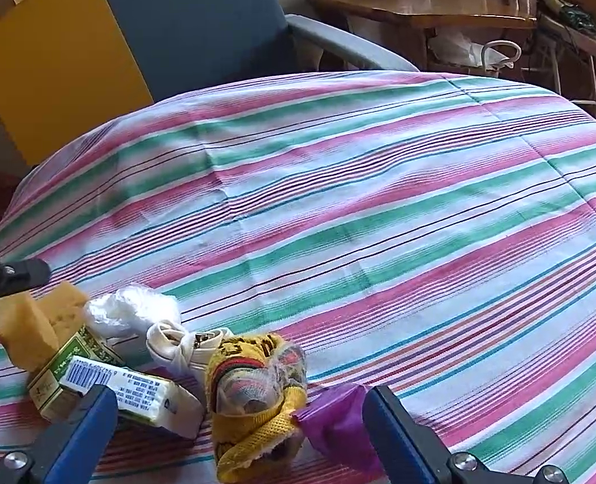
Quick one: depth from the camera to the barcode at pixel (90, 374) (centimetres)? 15.7 centimetres
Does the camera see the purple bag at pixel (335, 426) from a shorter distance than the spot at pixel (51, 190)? Yes
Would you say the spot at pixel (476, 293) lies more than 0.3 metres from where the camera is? No
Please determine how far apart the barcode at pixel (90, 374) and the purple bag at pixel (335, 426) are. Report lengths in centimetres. 13.4 centimetres
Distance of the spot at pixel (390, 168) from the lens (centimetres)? 30.7 centimetres
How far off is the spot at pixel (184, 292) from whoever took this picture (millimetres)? 252 millimetres
